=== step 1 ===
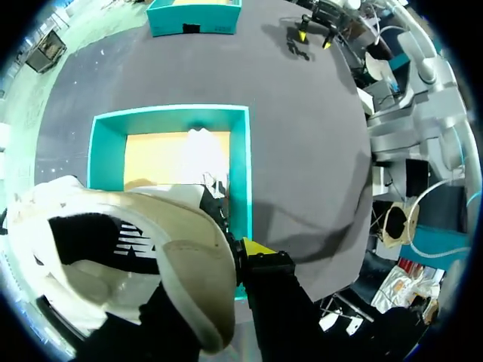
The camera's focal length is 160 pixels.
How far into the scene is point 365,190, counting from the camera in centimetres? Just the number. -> 49.8
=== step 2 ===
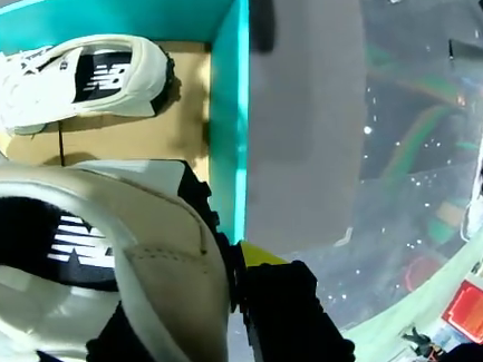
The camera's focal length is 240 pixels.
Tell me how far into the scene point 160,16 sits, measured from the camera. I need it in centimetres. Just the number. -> 18.3
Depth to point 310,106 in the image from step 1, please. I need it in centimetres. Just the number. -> 44.5
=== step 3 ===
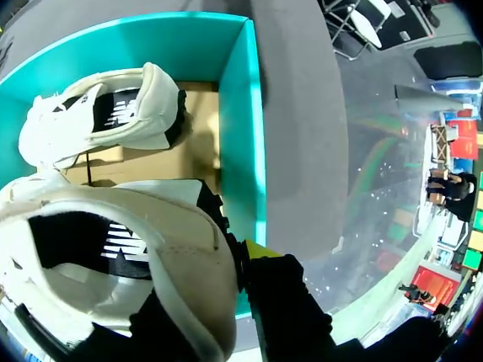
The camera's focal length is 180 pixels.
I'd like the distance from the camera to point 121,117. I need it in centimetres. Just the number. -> 16.7
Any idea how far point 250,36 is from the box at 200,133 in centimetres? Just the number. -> 15.6
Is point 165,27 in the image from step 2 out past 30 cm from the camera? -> no
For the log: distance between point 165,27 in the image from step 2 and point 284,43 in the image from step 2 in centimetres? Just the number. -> 18.1
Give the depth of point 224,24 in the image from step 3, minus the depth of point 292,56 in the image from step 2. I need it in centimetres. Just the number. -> -20.3
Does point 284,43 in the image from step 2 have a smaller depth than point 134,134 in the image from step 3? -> no
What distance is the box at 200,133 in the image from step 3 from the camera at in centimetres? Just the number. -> 24.5
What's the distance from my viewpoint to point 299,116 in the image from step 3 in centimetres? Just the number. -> 29.6
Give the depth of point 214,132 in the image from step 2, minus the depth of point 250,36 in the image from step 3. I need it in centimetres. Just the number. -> 15.4
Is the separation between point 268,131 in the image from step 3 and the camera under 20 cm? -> no
